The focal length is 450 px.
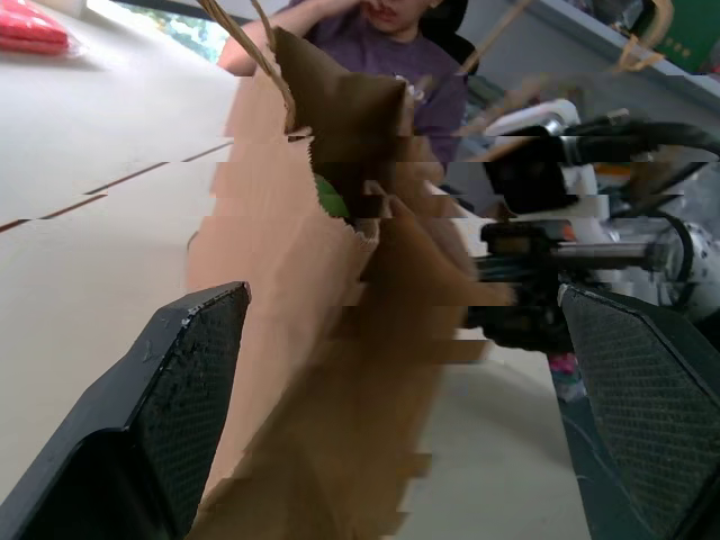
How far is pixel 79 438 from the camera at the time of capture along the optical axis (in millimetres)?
55

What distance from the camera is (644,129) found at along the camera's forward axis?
19.5 centimetres

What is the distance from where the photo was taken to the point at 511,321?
0.708ft

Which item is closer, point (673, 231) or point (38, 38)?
point (673, 231)

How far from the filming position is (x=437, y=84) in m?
1.005

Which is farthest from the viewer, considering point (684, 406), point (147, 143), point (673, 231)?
point (147, 143)

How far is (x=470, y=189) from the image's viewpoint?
25.0cm

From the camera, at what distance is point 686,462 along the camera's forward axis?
0.062 metres

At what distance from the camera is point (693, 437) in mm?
61

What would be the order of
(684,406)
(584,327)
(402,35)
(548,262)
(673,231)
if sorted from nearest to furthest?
(684,406) < (584,327) < (548,262) < (673,231) < (402,35)

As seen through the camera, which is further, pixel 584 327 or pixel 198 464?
pixel 584 327

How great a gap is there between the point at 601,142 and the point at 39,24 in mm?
503

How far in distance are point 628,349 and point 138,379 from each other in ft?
0.261

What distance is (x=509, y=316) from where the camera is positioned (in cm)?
21.6

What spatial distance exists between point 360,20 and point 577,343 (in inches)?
41.87

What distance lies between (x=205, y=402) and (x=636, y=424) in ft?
0.240

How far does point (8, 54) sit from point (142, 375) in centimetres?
48.8

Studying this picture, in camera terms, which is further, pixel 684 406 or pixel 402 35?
pixel 402 35

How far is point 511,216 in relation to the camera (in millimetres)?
243

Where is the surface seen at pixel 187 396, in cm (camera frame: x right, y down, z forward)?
(-2.7, 2.0, 6.9)

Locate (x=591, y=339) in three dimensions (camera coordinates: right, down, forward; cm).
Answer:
(4.8, 1.4, 9.1)

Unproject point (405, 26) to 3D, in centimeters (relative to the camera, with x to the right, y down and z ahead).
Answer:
(10.4, -55.6, 99.3)

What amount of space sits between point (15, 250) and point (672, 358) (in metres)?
0.281
